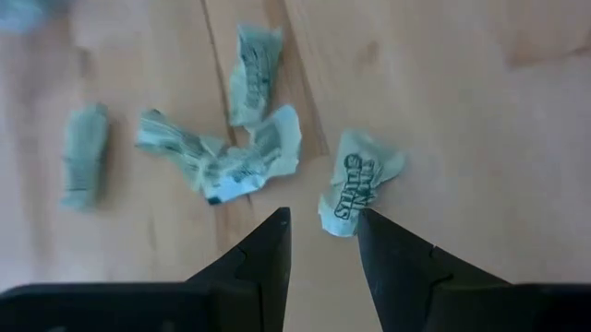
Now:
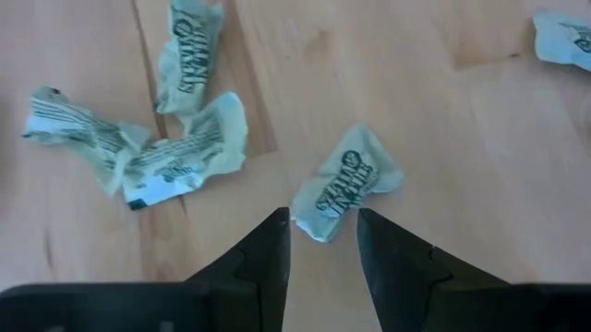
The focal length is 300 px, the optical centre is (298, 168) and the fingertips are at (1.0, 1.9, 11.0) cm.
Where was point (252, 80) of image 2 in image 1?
[307, 92]
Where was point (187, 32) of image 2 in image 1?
[252, 57]
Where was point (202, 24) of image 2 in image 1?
[264, 48]
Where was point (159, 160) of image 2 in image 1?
[230, 165]
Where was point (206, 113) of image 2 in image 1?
[267, 124]
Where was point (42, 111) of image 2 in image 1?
[148, 127]
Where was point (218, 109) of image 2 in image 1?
[277, 119]
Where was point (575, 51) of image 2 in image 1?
out of view
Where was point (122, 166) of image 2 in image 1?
[202, 169]
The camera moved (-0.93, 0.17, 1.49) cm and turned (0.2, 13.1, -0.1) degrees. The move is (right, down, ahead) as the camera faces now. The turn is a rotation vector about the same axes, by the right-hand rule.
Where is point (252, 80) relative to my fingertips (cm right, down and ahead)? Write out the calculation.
Same point in image 1: (307, 92)
Lens distortion: small
Corrected for the turn = (307, 92) rotated by (-0.2, -13.1, 0.1) degrees = (238, 92)
Shift in x = 238 - 252 = -14 px
Pixels from centre = 238 - 298 = -60 px
Depth = (focal length · move right - pixels from centre · move ahead) / shift = (300 · (-0.93) - (-60) · 1.49) / (-14) = (-279 - (-89.4)) / (-14) = -189.6 / (-14) = 13.5 cm
Right of the camera = (x - centre x) · depth / focal length = (252 - 298) · 13.5 / 300 = -2.1 cm
Down from the camera = (y - centre y) · depth / focal length = (80 - 168) · 13.5 / 300 = -4.0 cm
Offset = (right, down, depth) - fingertips = (-2.1, -4.0, 13.5) - (1.0, 1.9, 11.0) = (-3.1, -5.9, 2.5) cm
Between the fingers? no
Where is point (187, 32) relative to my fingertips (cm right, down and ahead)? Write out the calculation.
Same point in image 1: (252, 57)
Lens distortion: small
Corrected for the turn = (252, 57) rotated by (-0.2, -13.1, 0.1) degrees = (178, 51)
Shift in y = 51 - 32 = 19 px
Pixels from centre = 51 - 168 = -117 px
Depth = (focal length · move down - pixels from centre · move ahead) / shift = (300 · 0.17 - (-117) · 1.49) / 19 = (51 - (-174.33)) / 19 = 225.33 / 19 = 11.9 cm
Right of the camera = (x - centre x) · depth / focal length = (187 - 298) · 11.9 / 300 = -4.4 cm
Down from the camera = (y - centre y) · depth / focal length = (32 - 168) · 11.9 / 300 = -5.4 cm
Offset = (right, down, depth) - fingertips = (-4.4, -5.4, 11.9) - (1.0, 1.9, 11.0) = (-5.4, -7.3, 0.9) cm
Between the fingers? no
